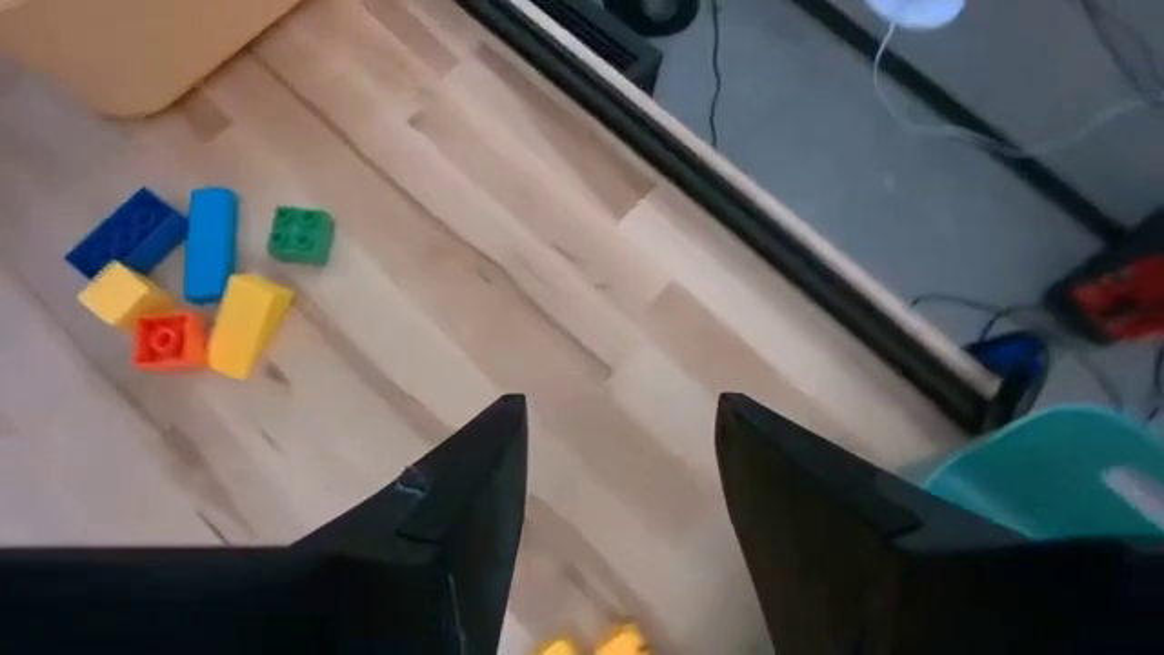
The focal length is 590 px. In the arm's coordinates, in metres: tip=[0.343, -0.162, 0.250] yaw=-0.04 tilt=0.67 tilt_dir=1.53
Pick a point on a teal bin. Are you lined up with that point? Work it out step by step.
Teal bin: pixel (1061, 475)
Going straight down, the gripper lands at: (596, 487)
Gap right in the picture ~ 0.242 m
Gap up in the picture ~ 0.004 m
Picture right, in the arm's axes = (cos(yaw), sin(yaw)) = (cos(-0.04), sin(-0.04)) = (0.999, -0.040)
Picture up, in the arm's axes = (-sin(yaw), cos(yaw)) = (0.040, 0.999)
Move = gap right * picture right + gap up * picture up = 0.242 * (0.999, -0.040) + 0.004 * (0.040, 0.999) = (0.242, -0.006) m
New position = tip + move = (0.343, -0.162) + (0.242, -0.006) = (0.585, -0.168) m
Distance to move = sqrt(0.242**2 + (-0.006)**2) = 0.242 m
Lined up (within 0.02 m)? 0.242 >= 0.02, so no
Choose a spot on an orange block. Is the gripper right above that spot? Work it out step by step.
Orange block: pixel (171, 333)
Going straight down, the gripper lands at: (596, 487)
Gap right in the picture ~ -0.255 m
Gap up in the picture ~ 0.084 m
Picture right, in the arm's axes = (cos(yaw), sin(yaw)) = (cos(-0.04), sin(-0.04)) = (0.999, -0.040)
Picture up, in the arm's axes = (-sin(yaw), cos(yaw)) = (0.040, 0.999)
Move = gap right * picture right + gap up * picture up = -0.255 * (0.999, -0.040) + 0.084 * (0.040, 0.999) = (-0.251, 0.094) m
New position = tip + move = (0.343, -0.162) + (-0.251, 0.094) = (0.092, -0.068) m
Distance to move = sqrt((-0.251)**2 + 0.094**2) = 0.268 m
Lined up (within 0.02 m)? 0.268 >= 0.02, so no
